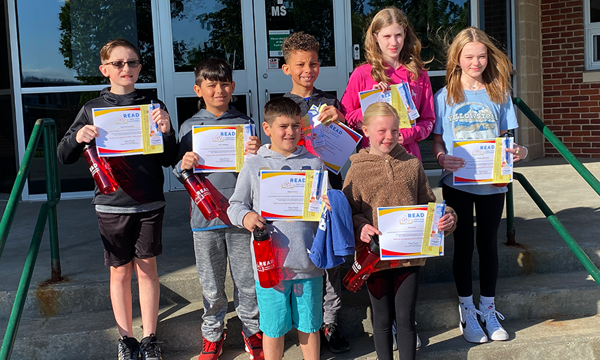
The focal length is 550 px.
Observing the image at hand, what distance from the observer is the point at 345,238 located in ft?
9.07

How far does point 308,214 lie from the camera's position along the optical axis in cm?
284

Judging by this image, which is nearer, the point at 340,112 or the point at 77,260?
the point at 340,112

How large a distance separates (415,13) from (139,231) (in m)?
5.29

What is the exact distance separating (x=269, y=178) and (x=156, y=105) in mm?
841

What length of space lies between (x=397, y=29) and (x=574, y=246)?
177 cm

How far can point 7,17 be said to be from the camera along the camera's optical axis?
6.61 meters

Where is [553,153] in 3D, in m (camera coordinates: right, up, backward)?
(4.00, 0.41, -8.62)

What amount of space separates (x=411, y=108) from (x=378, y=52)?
1.48 feet

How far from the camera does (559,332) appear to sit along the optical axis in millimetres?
3498

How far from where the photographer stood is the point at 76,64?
6637 millimetres

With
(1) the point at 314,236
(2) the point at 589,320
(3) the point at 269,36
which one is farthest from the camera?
(3) the point at 269,36

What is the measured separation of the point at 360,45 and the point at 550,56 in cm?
350

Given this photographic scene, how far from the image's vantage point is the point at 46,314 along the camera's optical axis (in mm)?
3717

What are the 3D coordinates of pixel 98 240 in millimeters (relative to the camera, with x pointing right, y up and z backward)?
(-1768, -529, -4789)

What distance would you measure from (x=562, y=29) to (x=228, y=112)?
7018mm

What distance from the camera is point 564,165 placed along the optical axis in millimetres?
7750

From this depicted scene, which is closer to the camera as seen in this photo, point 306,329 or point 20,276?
point 306,329

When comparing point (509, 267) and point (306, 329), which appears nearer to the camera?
point (306, 329)

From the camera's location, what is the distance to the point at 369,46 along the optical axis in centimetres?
342

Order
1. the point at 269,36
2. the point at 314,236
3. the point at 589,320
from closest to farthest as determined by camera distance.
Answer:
the point at 314,236 < the point at 589,320 < the point at 269,36

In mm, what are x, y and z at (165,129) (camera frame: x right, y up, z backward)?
(-765, 289, -3107)

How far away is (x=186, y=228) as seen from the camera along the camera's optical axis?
5.10m
